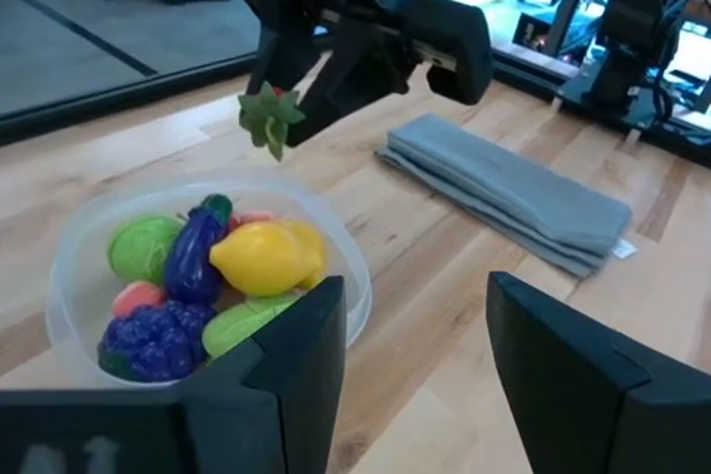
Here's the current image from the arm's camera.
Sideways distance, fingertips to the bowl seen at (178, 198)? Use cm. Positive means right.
-14.6
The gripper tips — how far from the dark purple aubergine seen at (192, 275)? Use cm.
19.8
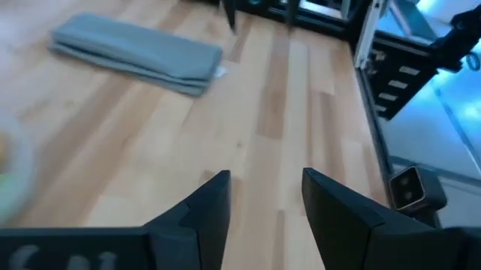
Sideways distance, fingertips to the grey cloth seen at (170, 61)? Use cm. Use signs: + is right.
-12.1
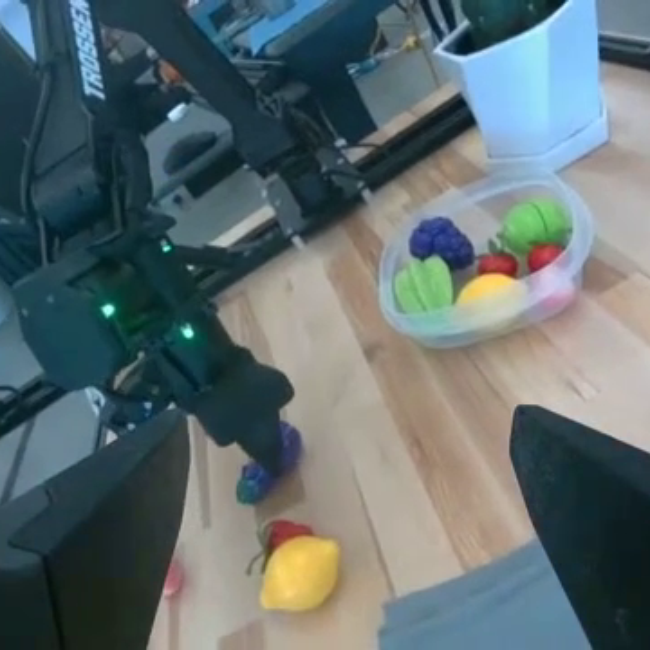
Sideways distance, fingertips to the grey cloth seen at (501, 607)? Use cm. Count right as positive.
9.7
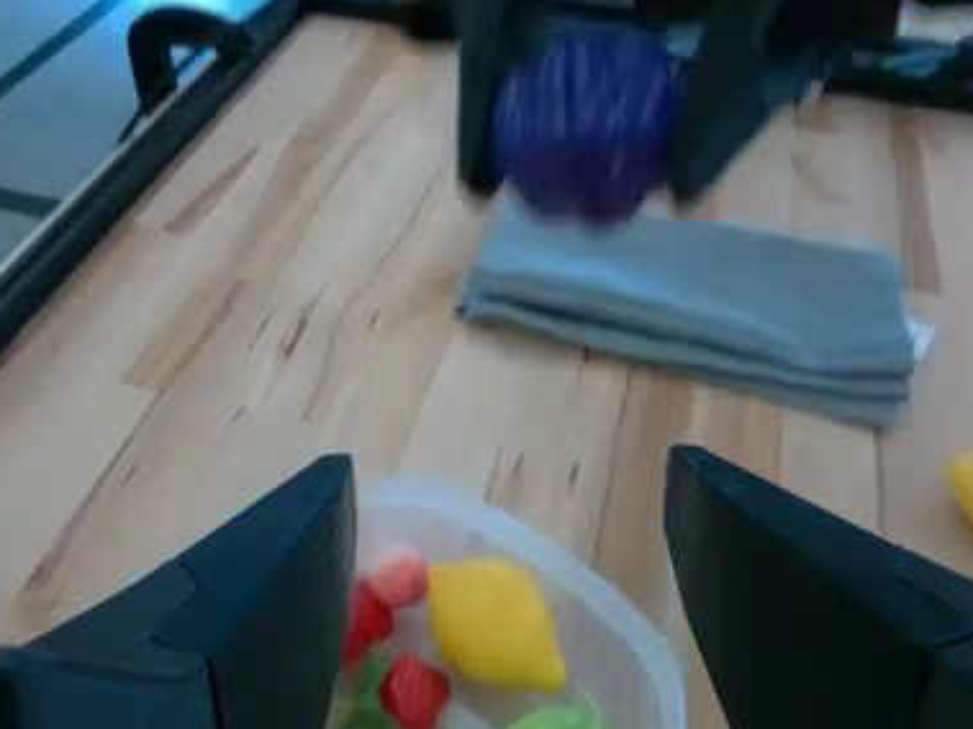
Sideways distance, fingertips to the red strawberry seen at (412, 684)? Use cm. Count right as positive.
-1.7
